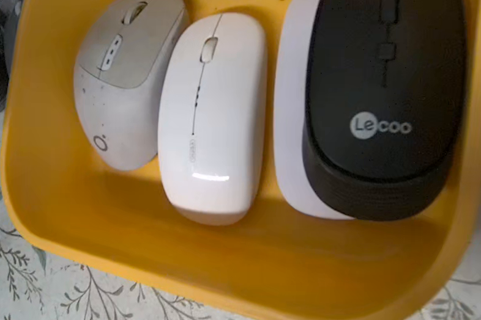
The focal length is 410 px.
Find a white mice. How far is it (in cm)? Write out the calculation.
Position in the image: (215, 80)
Opposite edges: (204, 223), (218, 14)
Size in the image = sqrt((218 - 204)^2 + (223 - 14)^2) = 209 px
Actual size ≈ 10.9 cm
Depth = focal length * actual size / size in the image = 410 * 10.9 / 209 = 21.4 cm
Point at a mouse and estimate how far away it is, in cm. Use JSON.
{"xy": [125, 49], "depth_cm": 23.9}
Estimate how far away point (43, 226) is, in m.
0.23
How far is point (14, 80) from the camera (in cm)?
24.3
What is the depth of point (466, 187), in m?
0.12
